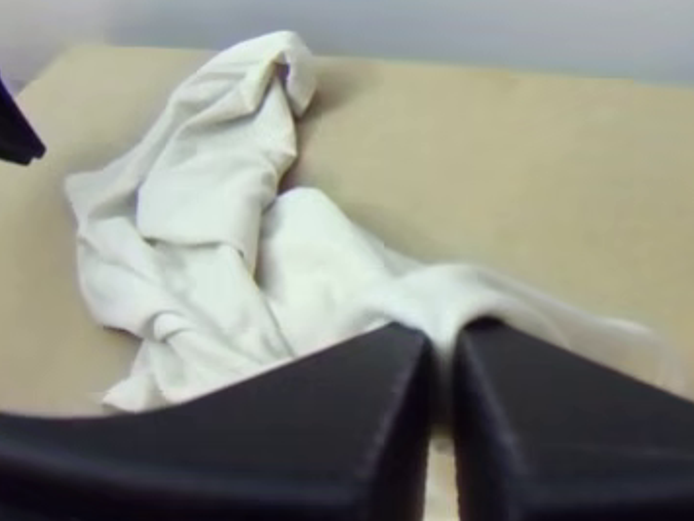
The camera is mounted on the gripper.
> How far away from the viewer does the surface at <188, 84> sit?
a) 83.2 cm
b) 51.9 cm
b
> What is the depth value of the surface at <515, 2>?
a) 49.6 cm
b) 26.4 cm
a
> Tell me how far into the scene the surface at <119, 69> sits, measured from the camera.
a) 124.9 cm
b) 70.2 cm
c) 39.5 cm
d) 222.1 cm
b
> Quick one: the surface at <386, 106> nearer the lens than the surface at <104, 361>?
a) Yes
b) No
b
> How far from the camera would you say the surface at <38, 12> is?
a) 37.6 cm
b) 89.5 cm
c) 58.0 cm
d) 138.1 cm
b
